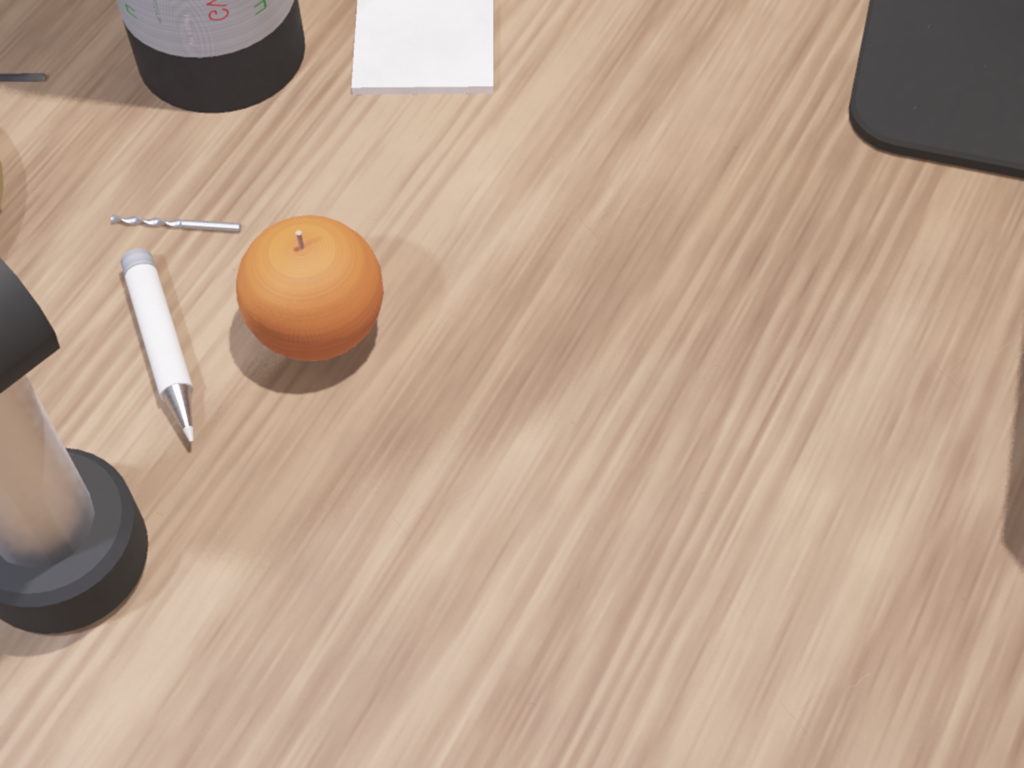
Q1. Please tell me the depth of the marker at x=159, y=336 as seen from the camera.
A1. 663 mm.

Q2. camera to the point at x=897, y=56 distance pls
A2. 757 mm.

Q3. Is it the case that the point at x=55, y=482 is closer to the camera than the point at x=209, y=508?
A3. Yep.

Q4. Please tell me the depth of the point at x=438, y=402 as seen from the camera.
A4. 661 mm.

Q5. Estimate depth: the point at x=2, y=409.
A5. 498 mm.

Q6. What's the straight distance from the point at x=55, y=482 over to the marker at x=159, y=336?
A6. 128 mm.

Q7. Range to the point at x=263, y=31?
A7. 722 mm.

